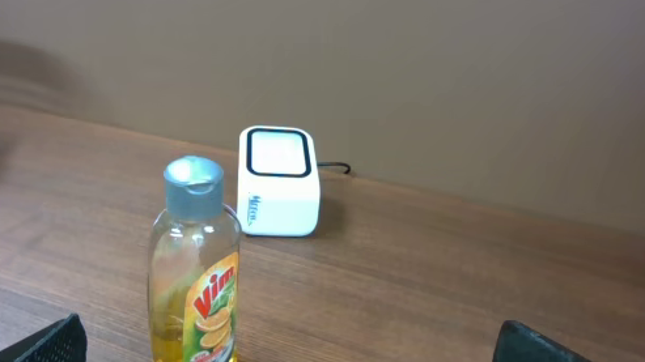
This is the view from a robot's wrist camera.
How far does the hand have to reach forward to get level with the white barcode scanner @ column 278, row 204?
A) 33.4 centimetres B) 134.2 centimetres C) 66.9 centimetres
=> A
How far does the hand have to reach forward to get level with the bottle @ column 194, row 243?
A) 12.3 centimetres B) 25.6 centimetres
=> A
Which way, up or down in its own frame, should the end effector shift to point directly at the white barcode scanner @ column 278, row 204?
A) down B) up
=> A
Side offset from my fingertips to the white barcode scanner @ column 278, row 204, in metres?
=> Left by 0.015 metres
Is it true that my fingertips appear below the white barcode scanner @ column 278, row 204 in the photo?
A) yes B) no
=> A
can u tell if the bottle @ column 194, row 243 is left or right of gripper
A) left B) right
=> A
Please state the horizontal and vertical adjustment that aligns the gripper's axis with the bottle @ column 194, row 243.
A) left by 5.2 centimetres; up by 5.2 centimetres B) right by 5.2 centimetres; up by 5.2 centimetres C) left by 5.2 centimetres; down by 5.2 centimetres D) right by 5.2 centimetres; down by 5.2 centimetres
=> C
